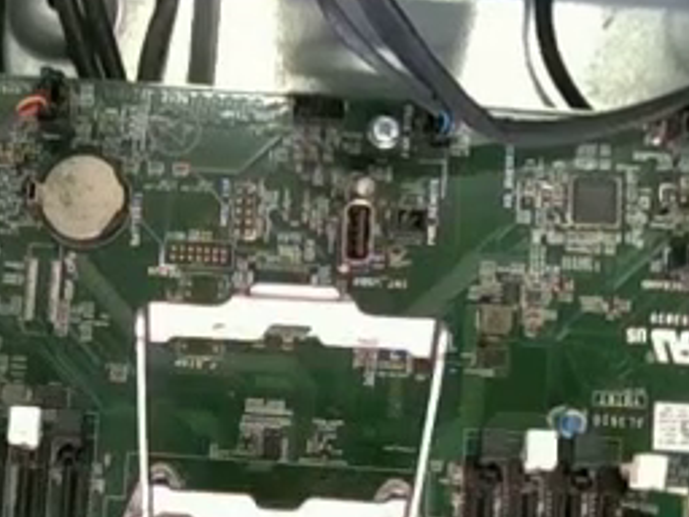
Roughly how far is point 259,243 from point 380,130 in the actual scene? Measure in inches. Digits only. 1.6
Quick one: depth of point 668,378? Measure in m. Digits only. 0.260
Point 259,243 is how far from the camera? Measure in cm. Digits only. 25.6
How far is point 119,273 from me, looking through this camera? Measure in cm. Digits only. 25.2
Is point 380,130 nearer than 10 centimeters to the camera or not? nope
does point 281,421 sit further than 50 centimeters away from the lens nope
